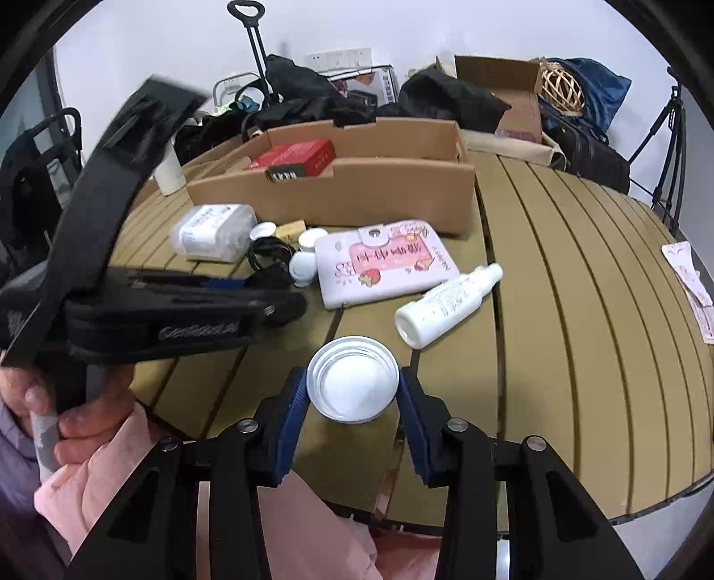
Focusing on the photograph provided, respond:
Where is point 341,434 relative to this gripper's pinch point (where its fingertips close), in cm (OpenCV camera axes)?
(-0.7, 3.7, 1.2)

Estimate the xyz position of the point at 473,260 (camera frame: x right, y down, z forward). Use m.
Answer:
(0.106, -0.037, 0.223)

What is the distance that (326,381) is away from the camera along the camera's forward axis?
121 mm

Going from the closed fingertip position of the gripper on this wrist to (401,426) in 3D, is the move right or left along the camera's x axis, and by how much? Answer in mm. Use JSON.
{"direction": "right", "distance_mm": 26}

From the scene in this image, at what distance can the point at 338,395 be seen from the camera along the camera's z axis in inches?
4.64

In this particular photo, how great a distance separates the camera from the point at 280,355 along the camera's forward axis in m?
0.180

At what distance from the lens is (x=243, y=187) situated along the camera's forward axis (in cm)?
25.0

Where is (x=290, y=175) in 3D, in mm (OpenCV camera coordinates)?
(-81, -169, 331)

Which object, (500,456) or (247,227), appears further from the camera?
(247,227)

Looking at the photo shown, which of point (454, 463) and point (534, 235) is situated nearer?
point (454, 463)

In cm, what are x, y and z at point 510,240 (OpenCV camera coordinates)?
(15.7, -6.2, 23.4)

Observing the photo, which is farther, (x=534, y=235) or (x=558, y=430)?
(x=534, y=235)

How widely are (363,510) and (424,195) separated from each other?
233 millimetres

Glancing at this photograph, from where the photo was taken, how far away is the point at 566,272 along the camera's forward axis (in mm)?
200

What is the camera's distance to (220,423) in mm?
150

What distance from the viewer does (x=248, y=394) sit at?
0.163 meters

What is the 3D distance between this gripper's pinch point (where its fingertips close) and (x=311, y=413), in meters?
0.044

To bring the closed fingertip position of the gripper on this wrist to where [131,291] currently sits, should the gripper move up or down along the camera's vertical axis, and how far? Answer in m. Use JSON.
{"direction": "up", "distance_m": 0.041}

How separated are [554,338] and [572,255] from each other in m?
0.122

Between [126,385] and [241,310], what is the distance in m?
0.080

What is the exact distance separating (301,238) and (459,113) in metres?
0.411

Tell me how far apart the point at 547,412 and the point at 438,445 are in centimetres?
11.3

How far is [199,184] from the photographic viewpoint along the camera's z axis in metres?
0.256

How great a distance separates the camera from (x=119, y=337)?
2.46 inches

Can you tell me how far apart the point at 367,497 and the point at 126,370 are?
0.447 feet

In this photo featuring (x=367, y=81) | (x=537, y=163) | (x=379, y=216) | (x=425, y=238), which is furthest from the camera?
(x=367, y=81)

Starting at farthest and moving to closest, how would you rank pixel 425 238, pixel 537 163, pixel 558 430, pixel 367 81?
pixel 367 81 > pixel 537 163 > pixel 425 238 > pixel 558 430
